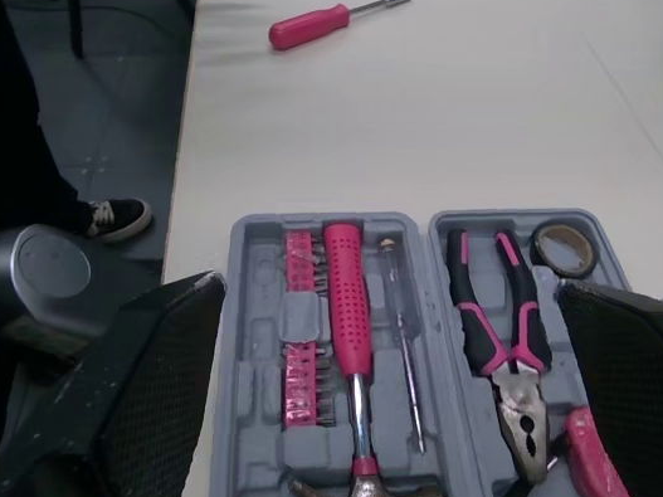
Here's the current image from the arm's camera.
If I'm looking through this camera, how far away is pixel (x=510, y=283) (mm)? 306 millimeters from the camera.
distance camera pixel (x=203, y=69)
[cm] That's 44 centimeters.
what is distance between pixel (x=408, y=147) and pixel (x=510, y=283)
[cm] Estimated: 14 centimeters.
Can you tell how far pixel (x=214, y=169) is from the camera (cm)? I'd say 37 centimeters.
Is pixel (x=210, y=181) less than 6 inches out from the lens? No.
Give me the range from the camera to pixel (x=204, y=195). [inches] I'd say 14 inches.
